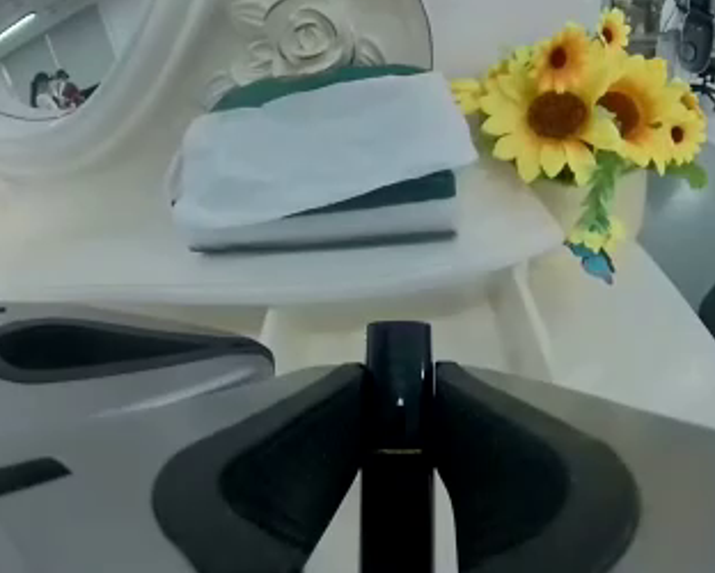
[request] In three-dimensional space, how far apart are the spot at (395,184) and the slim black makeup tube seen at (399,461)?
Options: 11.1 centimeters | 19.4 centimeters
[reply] 11.1 centimeters
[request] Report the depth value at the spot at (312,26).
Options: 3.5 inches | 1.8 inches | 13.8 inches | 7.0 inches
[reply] 7.0 inches
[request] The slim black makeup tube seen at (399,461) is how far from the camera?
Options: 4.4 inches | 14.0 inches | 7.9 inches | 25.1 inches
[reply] 4.4 inches
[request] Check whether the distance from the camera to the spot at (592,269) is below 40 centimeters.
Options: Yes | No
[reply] Yes
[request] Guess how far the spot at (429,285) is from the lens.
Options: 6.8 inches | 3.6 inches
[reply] 6.8 inches
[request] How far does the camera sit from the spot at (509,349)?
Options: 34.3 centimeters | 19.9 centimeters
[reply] 19.9 centimeters
